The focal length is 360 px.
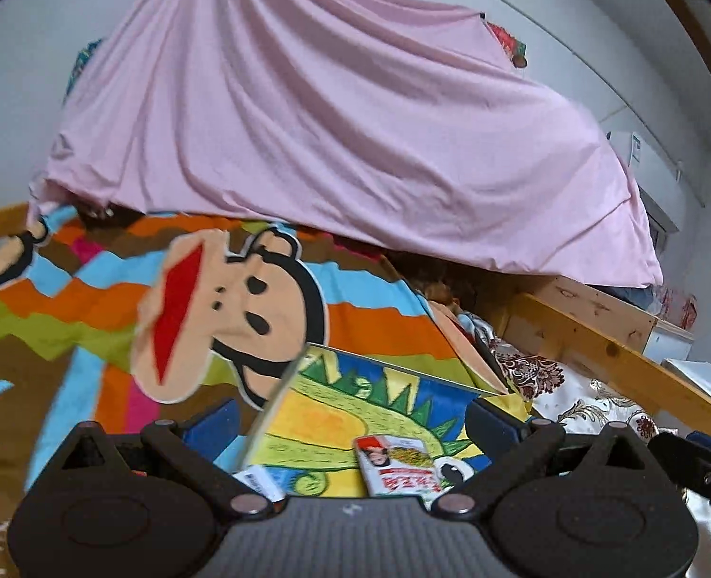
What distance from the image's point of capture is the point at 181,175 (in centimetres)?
64.4

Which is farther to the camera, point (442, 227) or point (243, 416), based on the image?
point (442, 227)

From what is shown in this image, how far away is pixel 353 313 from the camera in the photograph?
0.56m

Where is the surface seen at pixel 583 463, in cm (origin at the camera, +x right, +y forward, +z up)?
(5.3, 6.1, -3.9)

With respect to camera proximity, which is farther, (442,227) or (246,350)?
(442,227)

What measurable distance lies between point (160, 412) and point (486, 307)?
76.1 centimetres

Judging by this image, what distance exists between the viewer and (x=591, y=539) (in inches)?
1.42

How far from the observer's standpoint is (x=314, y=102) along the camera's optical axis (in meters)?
0.66

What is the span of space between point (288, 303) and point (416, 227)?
305 millimetres

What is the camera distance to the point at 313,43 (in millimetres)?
649

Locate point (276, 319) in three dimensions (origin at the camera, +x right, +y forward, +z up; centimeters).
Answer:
(-11.6, 51.3, -4.4)

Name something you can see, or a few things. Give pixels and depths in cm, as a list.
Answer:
- white-and-red snack packet [398, 471]: 33.3 cm
- striped blanket [374, 328]: 55.4 cm
- shallow box [303, 414]: 41.5 cm

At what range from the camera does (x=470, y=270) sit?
0.91 m

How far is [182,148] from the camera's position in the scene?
64.8cm

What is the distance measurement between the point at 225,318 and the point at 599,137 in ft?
3.08

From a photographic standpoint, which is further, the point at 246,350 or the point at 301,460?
the point at 246,350

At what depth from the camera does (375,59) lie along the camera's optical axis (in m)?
0.65

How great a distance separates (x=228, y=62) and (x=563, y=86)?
1.25 m
